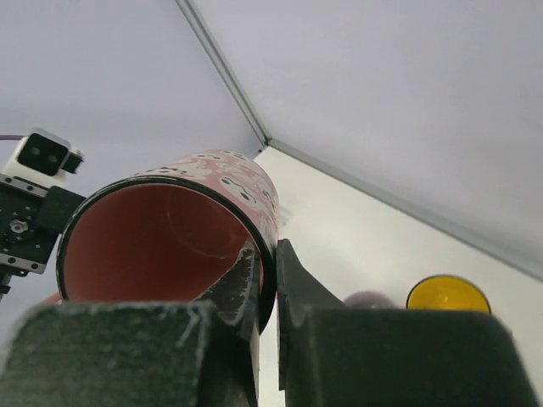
<question>Report the depth value at pixel (440, 108). A rough figure will do. Write numbers in words.</question>
<answer>four hundred six millimetres</answer>
<question>Please tell me the depth of pixel (148, 86) as seen from the camera. A rough figure will do. Write numbers in words.</question>
<answer>seven hundred eighty-two millimetres</answer>
<question>I want to know how far pixel (503, 350) is from pixel (289, 219). A rough figure will do. Write numbers in words.</question>
<answer>six hundred eighty-four millimetres</answer>
<question>Depth reading at pixel (101, 292)? A rough figure will do. Write numbers in words.</question>
<answer>one hundred forty-five millimetres</answer>
<question>Estimate depth: pixel (317, 222). A rough figure will do. Write numbers in words.</question>
<answer>six hundred seventy-four millimetres</answer>
<question>Find the distance between pixel (503, 350) and the camera. A rough figure will do. Write numbers in words.</question>
<answer>thirty-one millimetres</answer>
